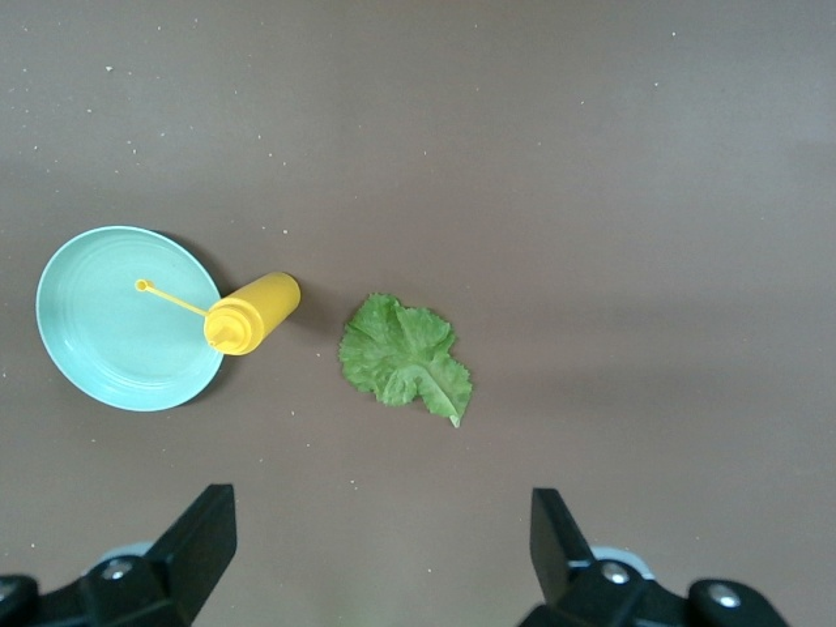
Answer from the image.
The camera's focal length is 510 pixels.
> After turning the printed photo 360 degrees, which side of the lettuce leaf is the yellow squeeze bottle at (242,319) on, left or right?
left
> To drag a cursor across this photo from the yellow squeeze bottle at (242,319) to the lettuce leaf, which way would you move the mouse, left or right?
right
